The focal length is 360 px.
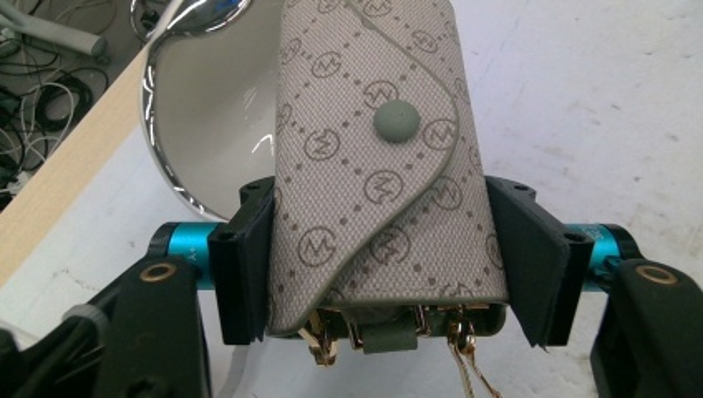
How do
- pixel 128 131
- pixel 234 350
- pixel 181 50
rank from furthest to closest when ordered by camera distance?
pixel 128 131
pixel 234 350
pixel 181 50

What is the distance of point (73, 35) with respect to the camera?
1.227 meters

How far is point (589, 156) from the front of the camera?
200 mm

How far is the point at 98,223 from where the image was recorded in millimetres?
249

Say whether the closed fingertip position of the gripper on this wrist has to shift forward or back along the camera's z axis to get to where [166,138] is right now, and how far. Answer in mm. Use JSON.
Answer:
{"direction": "forward", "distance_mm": 27}

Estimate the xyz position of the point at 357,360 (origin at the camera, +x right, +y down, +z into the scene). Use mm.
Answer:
(3, 86, 191)

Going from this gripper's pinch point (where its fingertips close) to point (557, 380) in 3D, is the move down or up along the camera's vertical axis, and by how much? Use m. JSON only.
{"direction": "down", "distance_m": 0.079}

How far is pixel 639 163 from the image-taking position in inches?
7.64

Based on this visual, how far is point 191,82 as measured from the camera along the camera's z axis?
0.153m

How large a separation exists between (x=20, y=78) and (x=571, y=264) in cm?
179.5

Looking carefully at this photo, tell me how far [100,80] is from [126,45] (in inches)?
5.89

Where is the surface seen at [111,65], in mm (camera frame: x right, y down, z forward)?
(-819, -456, 1218)

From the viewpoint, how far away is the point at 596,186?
19.5cm

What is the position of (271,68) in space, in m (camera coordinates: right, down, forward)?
(-0.043, -0.069, 0.190)

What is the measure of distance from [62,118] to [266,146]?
1.378 m

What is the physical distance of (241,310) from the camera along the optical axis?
0.241ft

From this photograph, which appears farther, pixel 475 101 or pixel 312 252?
pixel 475 101

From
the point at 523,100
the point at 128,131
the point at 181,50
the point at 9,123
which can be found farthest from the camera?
the point at 9,123

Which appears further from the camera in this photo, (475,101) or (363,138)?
(475,101)

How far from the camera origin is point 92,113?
1.009 feet

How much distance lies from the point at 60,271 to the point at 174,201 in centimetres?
9.5

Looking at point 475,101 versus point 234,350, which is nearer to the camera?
point 234,350

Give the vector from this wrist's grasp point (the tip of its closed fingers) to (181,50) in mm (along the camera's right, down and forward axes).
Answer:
(-76, -65, 25)

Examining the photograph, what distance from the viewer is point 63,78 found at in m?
1.248

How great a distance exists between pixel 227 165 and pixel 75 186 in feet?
0.643

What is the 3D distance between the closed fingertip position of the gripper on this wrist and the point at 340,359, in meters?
0.112

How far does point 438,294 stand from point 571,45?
22.1cm
